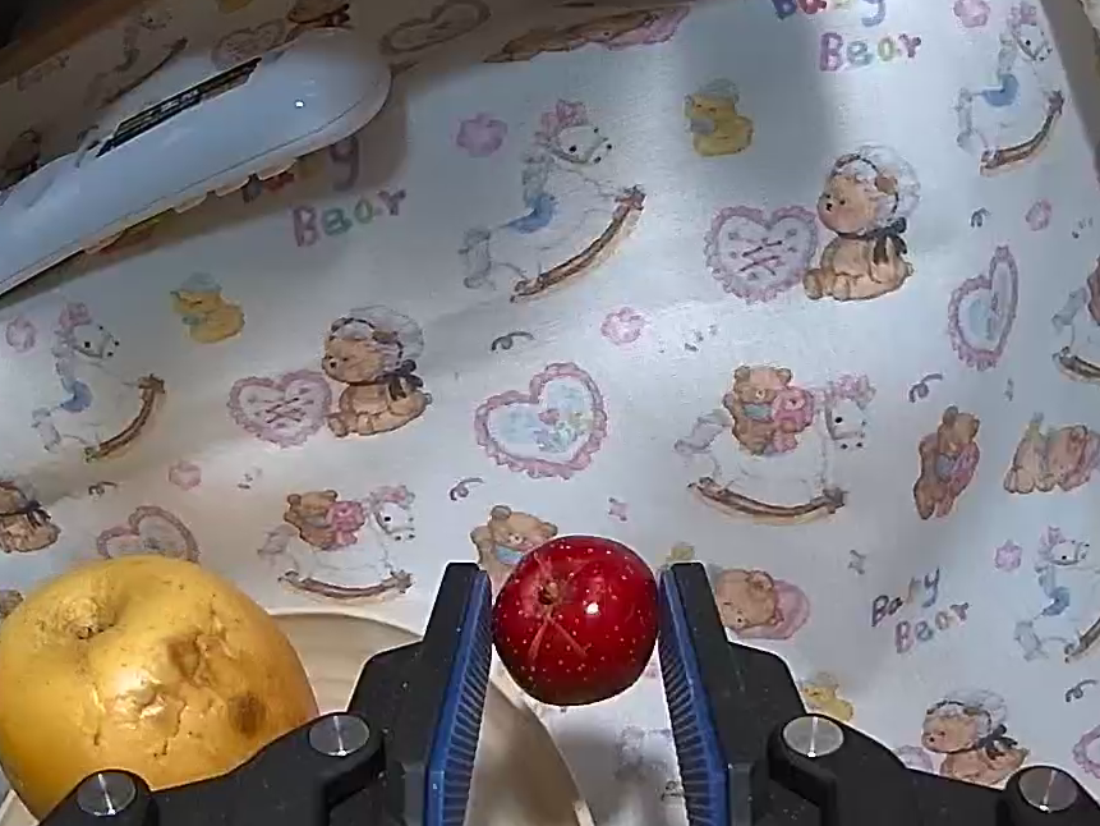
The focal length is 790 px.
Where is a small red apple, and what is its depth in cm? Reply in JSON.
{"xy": [575, 618], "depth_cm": 11.0}
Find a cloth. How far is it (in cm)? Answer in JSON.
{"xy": [831, 417], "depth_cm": 19.7}
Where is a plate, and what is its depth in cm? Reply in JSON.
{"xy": [562, 813], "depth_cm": 15.4}
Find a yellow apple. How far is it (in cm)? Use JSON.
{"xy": [147, 685], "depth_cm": 14.1}
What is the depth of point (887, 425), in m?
0.20
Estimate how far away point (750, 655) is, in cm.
9.7
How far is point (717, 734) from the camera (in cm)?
8.1
